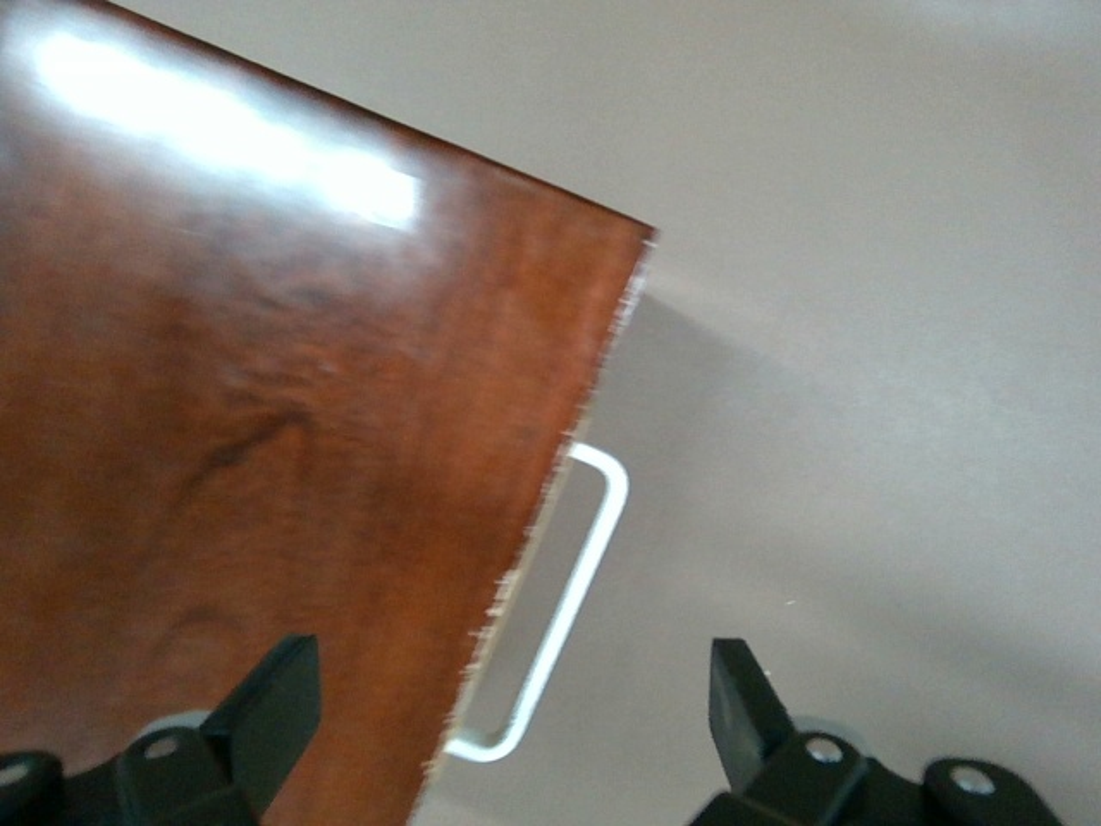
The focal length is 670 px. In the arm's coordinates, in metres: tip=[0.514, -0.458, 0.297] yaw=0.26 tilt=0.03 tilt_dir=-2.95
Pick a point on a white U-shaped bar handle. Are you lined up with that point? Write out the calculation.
White U-shaped bar handle: at (479, 747)
Where the gripper would land: (555, 471)
Gap right in the image ≈ -0.035 m
Gap up in the image ≈ -0.115 m
Image right, in the arm's axes = (cos(yaw), sin(yaw)) = (cos(0.26), sin(0.26)) = (0.966, 0.257)
Image up, in the arm's axes = (-sin(yaw), cos(yaw)) = (-0.257, 0.966)
Move = gap right * image right + gap up * image up = -0.035 * (0.966, 0.257) + (-0.115) * (-0.257, 0.966) = (-0.004, -0.120) m
New position = tip + move = (0.514, -0.458) + (-0.004, -0.120) = (0.510, -0.578) m
Distance to move = sqrt((-0.004)^2 + (-0.120)^2) = 0.120 m
Lined up (within 0.02 m)? 0.120 >= 0.02, so no
